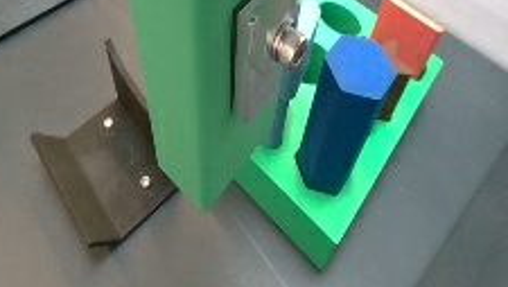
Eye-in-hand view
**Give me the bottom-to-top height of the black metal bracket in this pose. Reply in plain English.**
It's 50 mm tall.

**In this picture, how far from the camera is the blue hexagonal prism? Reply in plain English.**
About 246 mm from the camera.

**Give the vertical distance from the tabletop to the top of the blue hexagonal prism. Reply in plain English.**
It reaches 150 mm.

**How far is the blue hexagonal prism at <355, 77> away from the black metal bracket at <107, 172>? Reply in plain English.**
About 256 mm apart.

